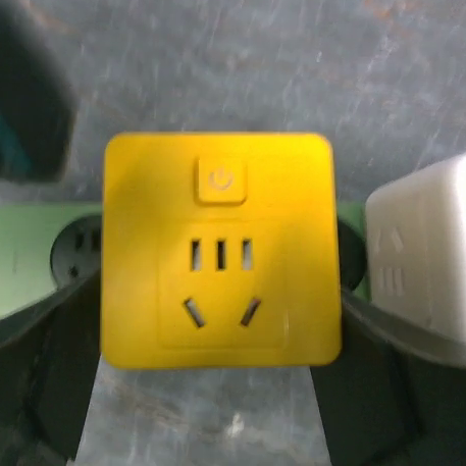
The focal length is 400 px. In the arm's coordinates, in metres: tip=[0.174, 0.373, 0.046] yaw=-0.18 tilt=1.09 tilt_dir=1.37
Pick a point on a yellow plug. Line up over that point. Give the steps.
Yellow plug: pixel (218, 247)
Where the gripper would land: (201, 277)
Error right in the image ≈ 0.004 m
Error up in the image ≈ 0.003 m
Image right, in the arm's axes = (cos(yaw), sin(yaw)) = (cos(-0.18), sin(-0.18)) = (0.984, -0.179)
Image up, in the arm's axes = (-sin(yaw), cos(yaw)) = (0.179, 0.984)
Move = error right × image right + error up × image up = 0.004 × (0.984, -0.179) + 0.003 × (0.179, 0.984) = (0.004, 0.002) m
Target = tip + move = (0.174, 0.373) + (0.004, 0.002) = (0.178, 0.375) m
Distance to move = √(0.004² + 0.002²) = 0.004 m
Already lined up (within 0.02 m)? 0.004 < 0.02, so yes
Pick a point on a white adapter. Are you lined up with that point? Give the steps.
White adapter: pixel (453, 252)
Where the gripper would land: (201, 277)
Error right in the image ≈ 0.067 m
Error up in the image ≈ 0.002 m
Image right, in the arm's axes = (cos(yaw), sin(yaw)) = (cos(-0.18), sin(-0.18)) = (0.984, -0.179)
Image up, in the arm's axes = (-sin(yaw), cos(yaw)) = (0.179, 0.984)
Move = error right × image right + error up × image up = 0.067 × (0.984, -0.179) + 0.002 × (0.179, 0.984) = (0.066, -0.010) m
Target = tip + move = (0.174, 0.373) + (0.066, -0.010) = (0.240, 0.363) m
Distance to move = √(0.066² + (-0.010)²) = 0.067 m
Lined up (within 0.02 m)? 0.067 ≥ 0.02, so no
